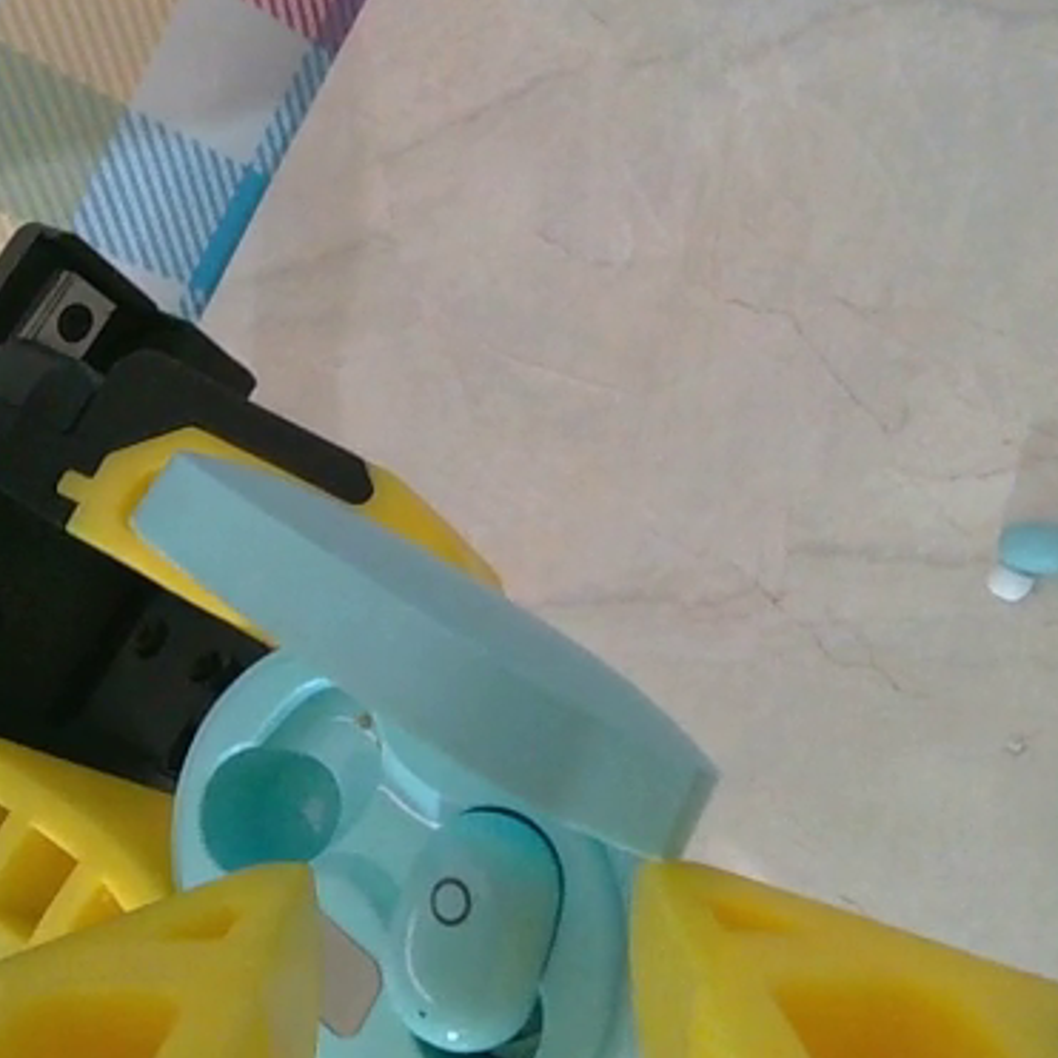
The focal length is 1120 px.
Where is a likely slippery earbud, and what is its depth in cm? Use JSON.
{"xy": [483, 891], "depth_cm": 10.1}
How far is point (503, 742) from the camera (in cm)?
8.0
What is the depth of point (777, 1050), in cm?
6.2
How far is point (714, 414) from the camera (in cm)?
41.4
